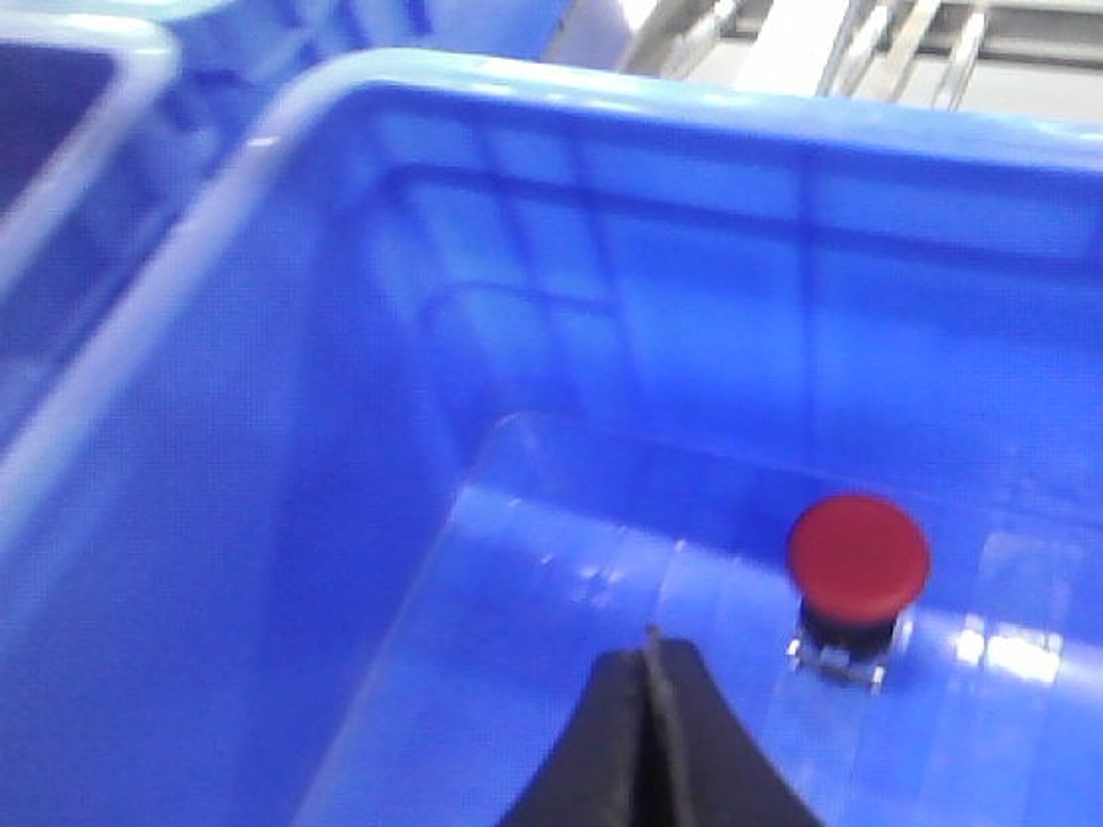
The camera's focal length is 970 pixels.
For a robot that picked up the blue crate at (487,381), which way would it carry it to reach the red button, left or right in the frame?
Right
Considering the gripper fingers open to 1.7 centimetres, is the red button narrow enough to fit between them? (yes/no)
No
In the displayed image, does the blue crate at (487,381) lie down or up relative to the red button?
Up
